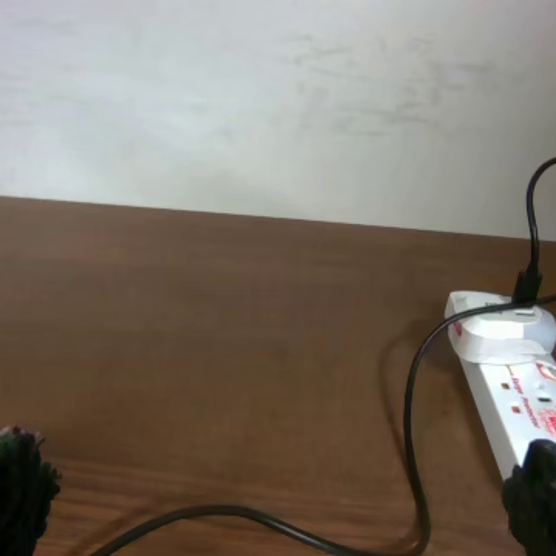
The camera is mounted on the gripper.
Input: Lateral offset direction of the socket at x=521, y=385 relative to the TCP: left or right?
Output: Right.
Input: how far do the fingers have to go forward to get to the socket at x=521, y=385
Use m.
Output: 0.208 m.
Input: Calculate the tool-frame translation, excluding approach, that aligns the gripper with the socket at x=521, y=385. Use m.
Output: 0.159 m right and 0.136 m down.
